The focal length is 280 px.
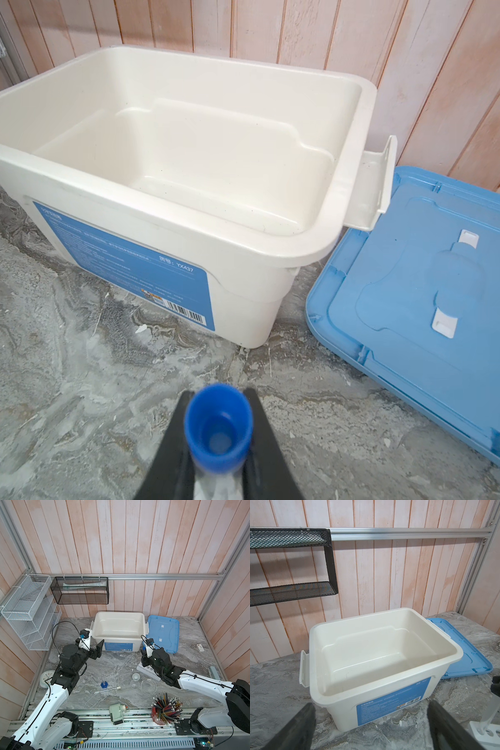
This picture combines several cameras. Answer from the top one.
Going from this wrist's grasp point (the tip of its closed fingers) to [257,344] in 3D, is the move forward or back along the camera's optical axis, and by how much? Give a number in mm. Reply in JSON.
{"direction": "forward", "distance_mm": 174}

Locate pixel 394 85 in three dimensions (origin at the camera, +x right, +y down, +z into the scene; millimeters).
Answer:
(195, -214, 408)

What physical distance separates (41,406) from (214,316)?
0.573 feet

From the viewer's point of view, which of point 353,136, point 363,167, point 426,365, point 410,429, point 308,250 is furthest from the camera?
point 426,365

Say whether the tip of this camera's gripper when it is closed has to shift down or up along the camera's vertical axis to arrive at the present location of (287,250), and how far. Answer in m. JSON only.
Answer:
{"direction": "up", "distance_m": 0.049}

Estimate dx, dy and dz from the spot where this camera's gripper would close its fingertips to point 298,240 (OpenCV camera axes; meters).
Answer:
(0.035, -0.053, 0.045)

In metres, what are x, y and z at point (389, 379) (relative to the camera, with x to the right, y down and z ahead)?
(0.122, 0.108, 0.269)

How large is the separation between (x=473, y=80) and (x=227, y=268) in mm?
416

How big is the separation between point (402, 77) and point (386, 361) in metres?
0.347

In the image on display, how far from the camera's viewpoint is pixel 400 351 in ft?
0.947

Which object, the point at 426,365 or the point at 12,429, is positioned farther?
the point at 426,365

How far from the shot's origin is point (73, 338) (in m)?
0.273

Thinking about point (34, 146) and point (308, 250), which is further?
point (34, 146)

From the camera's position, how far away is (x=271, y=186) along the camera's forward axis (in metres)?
0.372

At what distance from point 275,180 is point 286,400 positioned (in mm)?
236

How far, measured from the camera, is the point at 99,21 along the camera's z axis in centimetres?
45.3

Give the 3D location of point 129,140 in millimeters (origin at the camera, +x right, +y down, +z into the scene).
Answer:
(-179, -151, 390)

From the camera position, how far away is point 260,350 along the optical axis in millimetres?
282

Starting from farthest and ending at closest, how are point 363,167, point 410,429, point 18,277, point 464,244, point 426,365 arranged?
point 464,244 > point 18,277 > point 426,365 > point 410,429 > point 363,167

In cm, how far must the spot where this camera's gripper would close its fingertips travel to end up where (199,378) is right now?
18.2

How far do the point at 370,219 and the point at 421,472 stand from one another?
0.192 meters

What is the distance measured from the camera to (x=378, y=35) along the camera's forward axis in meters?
0.378

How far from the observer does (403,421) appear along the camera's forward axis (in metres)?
0.256

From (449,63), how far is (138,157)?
43.1cm

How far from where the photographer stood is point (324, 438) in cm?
24.2

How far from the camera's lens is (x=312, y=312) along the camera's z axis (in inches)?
12.03

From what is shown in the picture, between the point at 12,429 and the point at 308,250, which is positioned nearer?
the point at 308,250
